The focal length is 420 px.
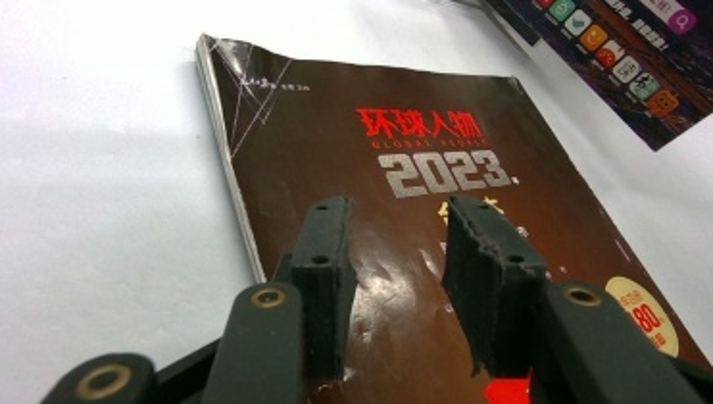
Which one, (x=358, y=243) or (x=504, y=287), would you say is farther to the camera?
(x=358, y=243)

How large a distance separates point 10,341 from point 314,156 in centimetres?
10.9

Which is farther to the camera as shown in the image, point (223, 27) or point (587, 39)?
point (587, 39)

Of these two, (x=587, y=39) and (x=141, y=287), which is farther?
(x=587, y=39)

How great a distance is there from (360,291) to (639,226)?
0.720 ft

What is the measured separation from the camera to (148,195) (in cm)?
13.8

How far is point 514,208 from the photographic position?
209 mm

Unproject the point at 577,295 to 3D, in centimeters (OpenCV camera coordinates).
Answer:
(3.7, 1.6, 6.9)

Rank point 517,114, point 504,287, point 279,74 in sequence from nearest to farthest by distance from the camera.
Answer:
point 504,287, point 279,74, point 517,114

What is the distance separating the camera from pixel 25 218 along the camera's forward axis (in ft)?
0.389

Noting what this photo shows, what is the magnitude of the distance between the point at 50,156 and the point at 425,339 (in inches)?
5.36

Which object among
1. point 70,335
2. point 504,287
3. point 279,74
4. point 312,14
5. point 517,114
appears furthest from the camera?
point 517,114

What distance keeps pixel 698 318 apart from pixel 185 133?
11.56 inches

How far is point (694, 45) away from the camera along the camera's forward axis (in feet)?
0.842

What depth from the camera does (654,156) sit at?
34.0 centimetres

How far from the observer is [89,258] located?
12.0cm

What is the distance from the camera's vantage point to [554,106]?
1.005ft

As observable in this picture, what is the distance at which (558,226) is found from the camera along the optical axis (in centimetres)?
21.7

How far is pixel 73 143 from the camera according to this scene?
0.136 metres

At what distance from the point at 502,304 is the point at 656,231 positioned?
268 mm

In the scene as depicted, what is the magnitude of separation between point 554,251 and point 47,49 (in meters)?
0.231

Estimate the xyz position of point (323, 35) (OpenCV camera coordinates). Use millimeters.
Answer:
(-18, -91, 228)

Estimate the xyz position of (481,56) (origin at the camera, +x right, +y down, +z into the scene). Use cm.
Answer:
(9.0, -10.5, 29.7)
